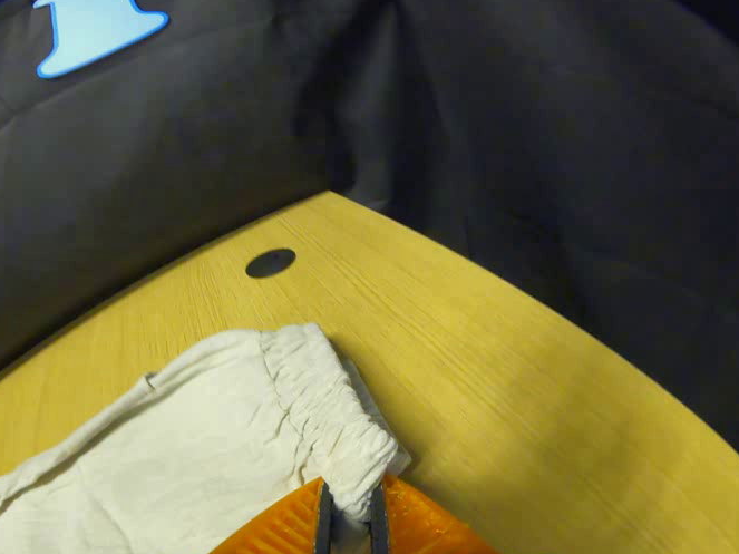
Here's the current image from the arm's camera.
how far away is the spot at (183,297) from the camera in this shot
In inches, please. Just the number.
13.4
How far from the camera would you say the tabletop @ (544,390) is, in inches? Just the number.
6.9
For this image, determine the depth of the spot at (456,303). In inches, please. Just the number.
9.9
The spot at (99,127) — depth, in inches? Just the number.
11.3
